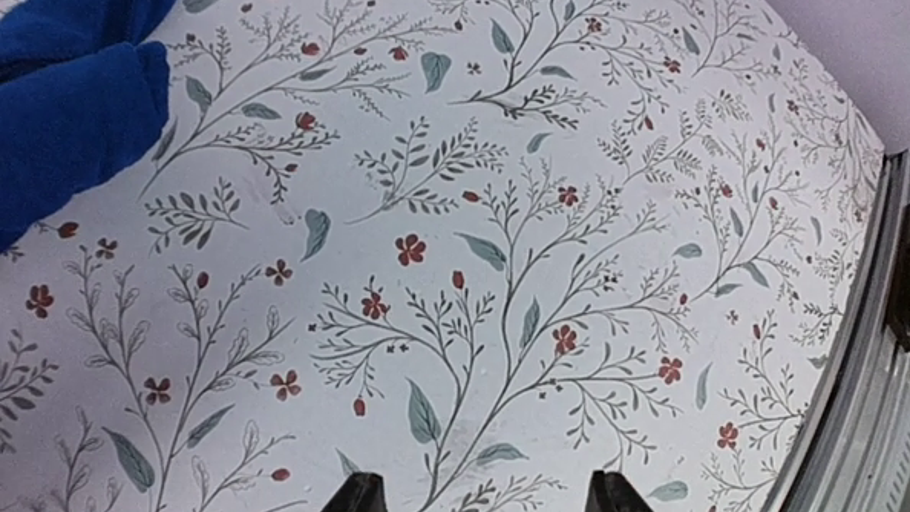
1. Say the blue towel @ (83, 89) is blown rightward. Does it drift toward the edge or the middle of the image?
The middle
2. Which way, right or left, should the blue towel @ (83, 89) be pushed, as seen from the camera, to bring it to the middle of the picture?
Right
